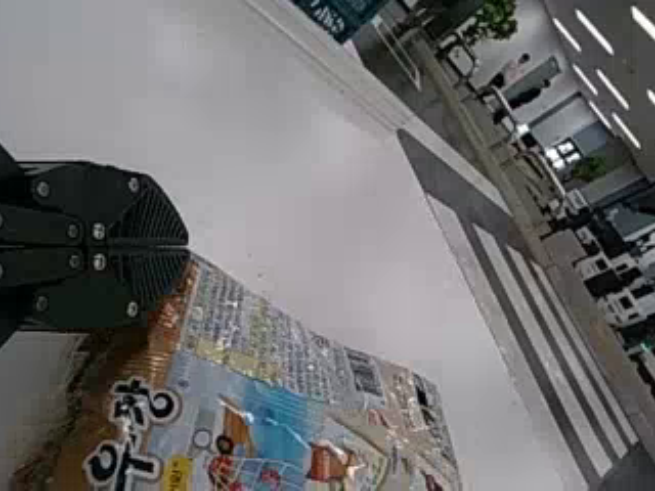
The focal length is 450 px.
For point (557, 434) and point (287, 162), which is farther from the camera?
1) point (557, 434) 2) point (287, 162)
1) point (557, 434)
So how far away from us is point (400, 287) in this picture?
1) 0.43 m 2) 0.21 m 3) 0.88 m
1) 0.43 m
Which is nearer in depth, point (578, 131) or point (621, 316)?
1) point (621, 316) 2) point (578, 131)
1) point (621, 316)
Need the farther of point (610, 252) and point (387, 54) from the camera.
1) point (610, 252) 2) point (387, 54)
1) point (610, 252)
